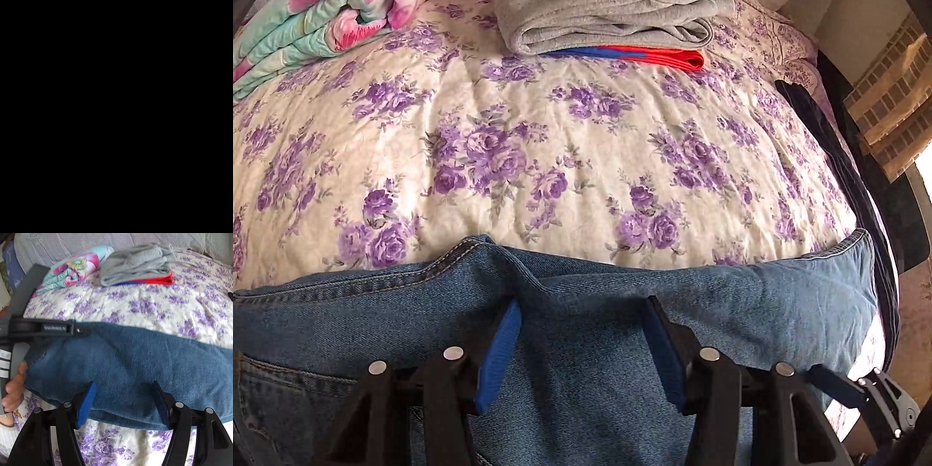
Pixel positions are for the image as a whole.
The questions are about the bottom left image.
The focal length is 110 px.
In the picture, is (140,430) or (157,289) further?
(157,289)

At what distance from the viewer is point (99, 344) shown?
161 millimetres

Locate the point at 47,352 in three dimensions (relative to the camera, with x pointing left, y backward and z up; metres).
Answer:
(0.128, -0.174, -0.005)

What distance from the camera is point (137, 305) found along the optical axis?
9.54 inches

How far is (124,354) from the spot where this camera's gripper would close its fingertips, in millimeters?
40

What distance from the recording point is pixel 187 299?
230mm

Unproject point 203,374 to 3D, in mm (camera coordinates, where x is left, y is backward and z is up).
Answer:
(-114, -109, -32)

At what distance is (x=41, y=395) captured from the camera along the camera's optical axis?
13.4cm

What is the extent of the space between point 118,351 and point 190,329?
14.7 centimetres

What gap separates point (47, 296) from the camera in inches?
15.11

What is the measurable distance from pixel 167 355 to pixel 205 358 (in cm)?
6.4

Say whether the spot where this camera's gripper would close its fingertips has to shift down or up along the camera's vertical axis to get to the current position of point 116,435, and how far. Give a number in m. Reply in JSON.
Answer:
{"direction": "down", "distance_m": 0.062}

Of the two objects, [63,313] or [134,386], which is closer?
[134,386]

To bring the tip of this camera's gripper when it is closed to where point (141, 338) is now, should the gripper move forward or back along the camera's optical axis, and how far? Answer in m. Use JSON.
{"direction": "forward", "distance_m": 0.025}

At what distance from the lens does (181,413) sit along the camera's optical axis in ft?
0.19

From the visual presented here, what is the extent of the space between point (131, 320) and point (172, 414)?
0.19 m

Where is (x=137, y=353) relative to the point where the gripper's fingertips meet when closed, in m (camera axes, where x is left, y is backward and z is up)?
(-0.018, -0.012, 0.038)

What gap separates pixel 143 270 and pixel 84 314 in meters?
0.22

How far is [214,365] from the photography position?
0.11 m

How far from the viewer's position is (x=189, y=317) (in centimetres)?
19.3

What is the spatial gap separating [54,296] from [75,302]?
6.65 inches

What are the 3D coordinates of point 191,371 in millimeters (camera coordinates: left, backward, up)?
(-96, -114, -27)

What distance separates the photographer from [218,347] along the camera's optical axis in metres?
0.13

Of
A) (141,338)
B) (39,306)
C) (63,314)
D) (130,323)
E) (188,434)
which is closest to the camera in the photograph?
(188,434)

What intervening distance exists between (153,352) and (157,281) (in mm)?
285

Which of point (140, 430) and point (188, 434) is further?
point (140, 430)

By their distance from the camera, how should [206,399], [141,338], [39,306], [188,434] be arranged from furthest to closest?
[39,306]
[141,338]
[206,399]
[188,434]
